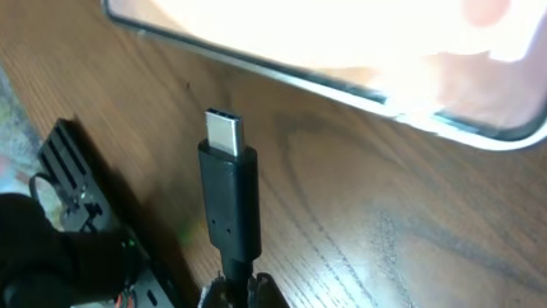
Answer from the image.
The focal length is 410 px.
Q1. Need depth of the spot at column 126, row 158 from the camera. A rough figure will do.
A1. 43 cm

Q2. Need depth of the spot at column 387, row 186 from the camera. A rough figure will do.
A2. 29 cm

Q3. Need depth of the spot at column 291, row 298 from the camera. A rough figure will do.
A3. 31 cm

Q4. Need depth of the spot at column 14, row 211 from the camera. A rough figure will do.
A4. 28 cm

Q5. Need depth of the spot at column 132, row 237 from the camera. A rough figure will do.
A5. 37 cm

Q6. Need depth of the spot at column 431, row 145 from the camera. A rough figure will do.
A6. 28 cm

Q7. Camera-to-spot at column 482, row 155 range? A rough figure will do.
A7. 27 cm

